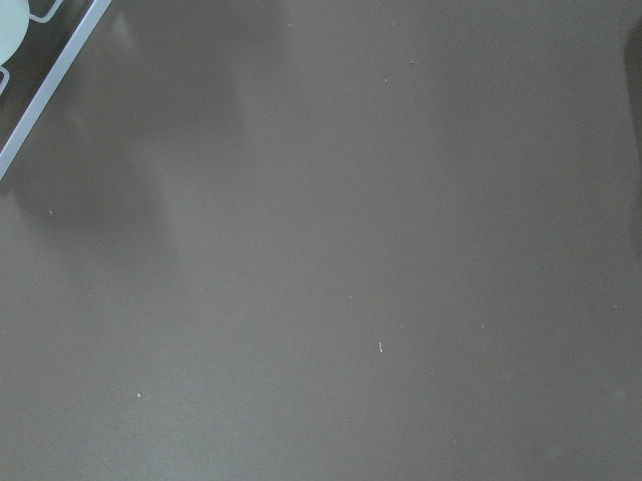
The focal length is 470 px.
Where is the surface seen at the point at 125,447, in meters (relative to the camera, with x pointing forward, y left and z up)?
(0.360, 0.151, -0.158)

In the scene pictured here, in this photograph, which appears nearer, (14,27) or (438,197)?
(14,27)

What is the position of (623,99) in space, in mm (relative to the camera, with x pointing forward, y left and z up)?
(327, -213, 101)

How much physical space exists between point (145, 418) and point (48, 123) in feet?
0.762

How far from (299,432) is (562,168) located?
273 millimetres

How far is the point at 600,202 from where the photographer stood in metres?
0.333

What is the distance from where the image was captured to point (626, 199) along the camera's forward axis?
332 mm

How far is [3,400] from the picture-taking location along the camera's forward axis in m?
0.360

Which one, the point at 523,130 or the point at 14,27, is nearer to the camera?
the point at 14,27

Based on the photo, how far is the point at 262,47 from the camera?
33.3 centimetres

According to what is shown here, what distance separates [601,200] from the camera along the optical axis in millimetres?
333

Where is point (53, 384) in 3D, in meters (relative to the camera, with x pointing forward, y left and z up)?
(0.358, 0.206, -0.109)

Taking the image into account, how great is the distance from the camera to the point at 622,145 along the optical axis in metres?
0.329

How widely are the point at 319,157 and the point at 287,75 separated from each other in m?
0.063

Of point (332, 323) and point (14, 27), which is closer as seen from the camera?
point (14, 27)

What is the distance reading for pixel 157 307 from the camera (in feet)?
1.148

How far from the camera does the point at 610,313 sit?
339 millimetres

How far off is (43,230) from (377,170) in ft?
0.828

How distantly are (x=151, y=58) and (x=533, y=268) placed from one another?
0.314 metres

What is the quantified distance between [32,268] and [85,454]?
150 millimetres

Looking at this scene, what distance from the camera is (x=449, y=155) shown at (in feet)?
1.096
